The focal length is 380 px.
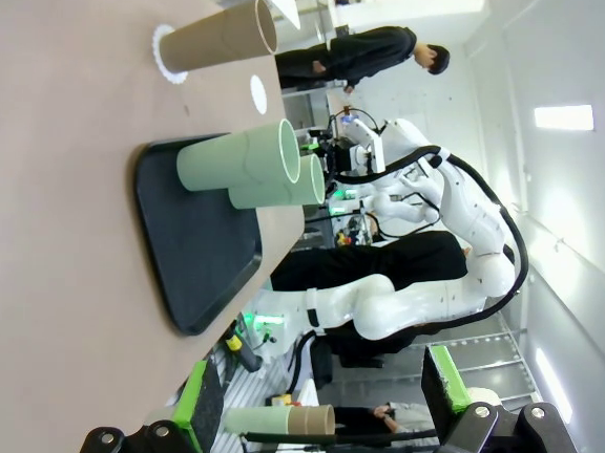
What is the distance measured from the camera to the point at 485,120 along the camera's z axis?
437.8 cm

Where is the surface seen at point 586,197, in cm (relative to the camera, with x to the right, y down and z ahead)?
(218.8, -22.2, 237.5)

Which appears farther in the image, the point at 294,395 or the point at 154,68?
the point at 294,395

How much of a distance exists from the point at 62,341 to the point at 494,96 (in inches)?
185.70

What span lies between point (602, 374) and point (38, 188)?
333.4cm

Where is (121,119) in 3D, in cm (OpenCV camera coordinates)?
(-21.5, -12.8, 40.9)

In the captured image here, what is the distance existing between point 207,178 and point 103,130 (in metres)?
0.166

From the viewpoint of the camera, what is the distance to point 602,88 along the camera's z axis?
1917 mm

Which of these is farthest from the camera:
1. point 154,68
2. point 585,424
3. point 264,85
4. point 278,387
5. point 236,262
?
point 585,424

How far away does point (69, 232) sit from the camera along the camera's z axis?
32.0 cm

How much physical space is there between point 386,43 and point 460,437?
2503 mm

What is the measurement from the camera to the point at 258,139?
47.2 centimetres

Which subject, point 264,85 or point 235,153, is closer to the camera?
point 235,153

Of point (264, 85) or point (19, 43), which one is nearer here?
point (19, 43)

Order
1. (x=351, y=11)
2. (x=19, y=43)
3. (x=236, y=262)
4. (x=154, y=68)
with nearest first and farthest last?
(x=19, y=43), (x=154, y=68), (x=236, y=262), (x=351, y=11)

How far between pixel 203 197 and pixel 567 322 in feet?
11.267

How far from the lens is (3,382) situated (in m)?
0.216

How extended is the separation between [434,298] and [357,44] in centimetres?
187.7

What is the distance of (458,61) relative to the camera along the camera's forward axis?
4552 millimetres

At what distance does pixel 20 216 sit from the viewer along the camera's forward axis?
0.263 meters

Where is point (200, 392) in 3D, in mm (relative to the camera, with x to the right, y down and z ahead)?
(-33, 54, 114)

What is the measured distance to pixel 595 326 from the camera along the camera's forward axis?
2282mm

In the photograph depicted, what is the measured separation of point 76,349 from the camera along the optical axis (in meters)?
0.303
